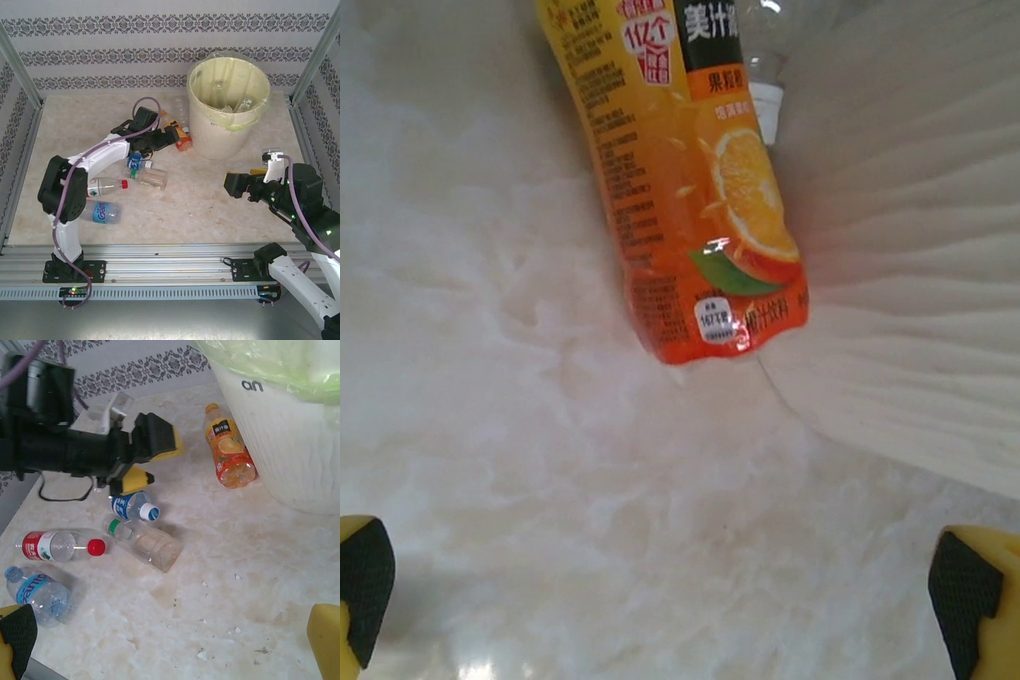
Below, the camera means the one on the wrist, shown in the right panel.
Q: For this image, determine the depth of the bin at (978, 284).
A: Around 6.2 inches.
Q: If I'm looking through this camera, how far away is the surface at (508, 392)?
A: Around 7.4 inches.
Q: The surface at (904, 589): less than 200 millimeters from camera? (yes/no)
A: No.
